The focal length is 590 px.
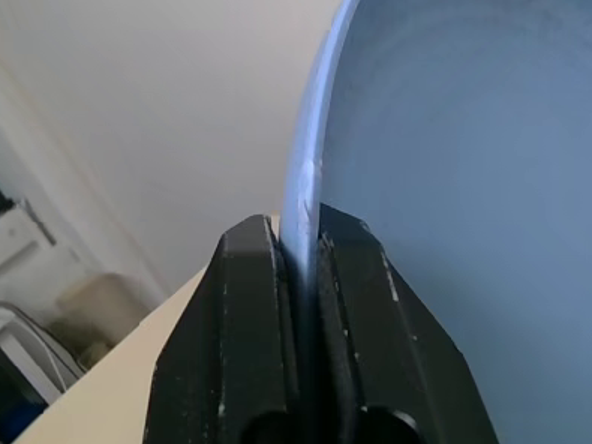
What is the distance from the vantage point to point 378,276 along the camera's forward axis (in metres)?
0.073

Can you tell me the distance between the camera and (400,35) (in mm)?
133

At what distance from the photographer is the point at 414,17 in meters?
0.135

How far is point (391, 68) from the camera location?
0.132 m

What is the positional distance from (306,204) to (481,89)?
9.3 cm

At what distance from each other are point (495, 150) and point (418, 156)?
0.029m

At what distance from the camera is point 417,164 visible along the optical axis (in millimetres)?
138

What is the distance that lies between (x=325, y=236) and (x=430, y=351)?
0.79 inches

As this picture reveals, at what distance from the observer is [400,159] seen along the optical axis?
0.441 feet

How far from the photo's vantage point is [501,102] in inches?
6.32

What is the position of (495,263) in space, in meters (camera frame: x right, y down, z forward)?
(0.048, 0.010, 0.149)

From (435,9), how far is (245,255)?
0.093 meters

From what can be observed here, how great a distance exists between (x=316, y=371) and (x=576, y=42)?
14.5 cm

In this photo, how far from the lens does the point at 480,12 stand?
0.151 m

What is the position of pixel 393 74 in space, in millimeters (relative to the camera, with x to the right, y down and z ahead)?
(21, -33, 133)

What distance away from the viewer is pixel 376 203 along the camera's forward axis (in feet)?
0.413

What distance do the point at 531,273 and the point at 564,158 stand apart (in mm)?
39

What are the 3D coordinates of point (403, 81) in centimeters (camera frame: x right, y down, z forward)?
(2.4, -3.2, 13.6)
